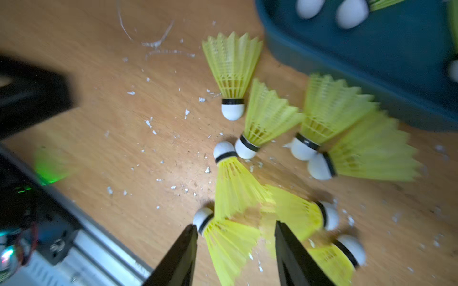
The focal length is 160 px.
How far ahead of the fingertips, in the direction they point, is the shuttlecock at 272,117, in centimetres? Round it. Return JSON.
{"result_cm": 10}
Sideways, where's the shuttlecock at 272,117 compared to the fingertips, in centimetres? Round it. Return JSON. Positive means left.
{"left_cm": -4}
